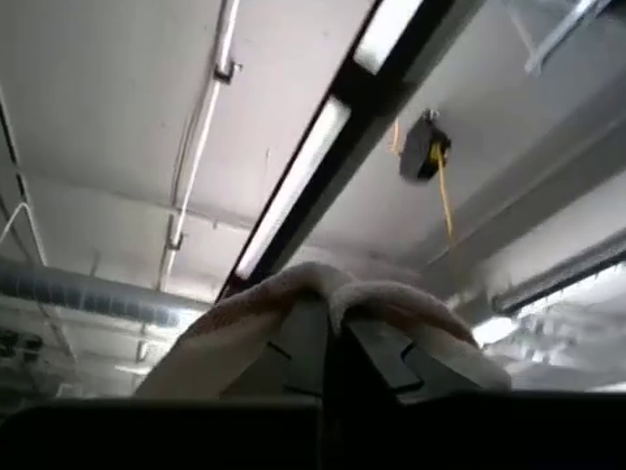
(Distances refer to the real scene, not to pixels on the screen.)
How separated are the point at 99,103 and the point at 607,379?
4049mm

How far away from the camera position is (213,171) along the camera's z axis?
2.877 meters

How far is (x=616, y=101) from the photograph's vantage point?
221.0 cm

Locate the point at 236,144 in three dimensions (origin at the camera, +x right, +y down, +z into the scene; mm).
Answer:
(-488, -574, 2663)

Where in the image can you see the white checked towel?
[308,276]

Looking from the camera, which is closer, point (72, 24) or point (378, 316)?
point (378, 316)

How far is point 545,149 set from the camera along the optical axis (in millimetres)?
2471

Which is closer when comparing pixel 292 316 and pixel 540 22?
pixel 292 316

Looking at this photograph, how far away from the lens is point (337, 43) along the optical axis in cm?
208.2

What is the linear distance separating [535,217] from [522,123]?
685mm

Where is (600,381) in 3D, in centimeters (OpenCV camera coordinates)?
(219.1, 112.4, 335.0)

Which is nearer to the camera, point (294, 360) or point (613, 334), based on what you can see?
point (294, 360)

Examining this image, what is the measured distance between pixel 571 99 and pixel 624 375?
7.203ft

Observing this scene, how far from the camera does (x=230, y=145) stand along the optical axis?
2668 millimetres

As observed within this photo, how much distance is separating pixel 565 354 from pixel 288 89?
3178 millimetres

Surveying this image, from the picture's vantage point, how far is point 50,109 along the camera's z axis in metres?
2.476

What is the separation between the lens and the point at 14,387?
4773 mm

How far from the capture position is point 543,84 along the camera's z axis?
2.163 meters
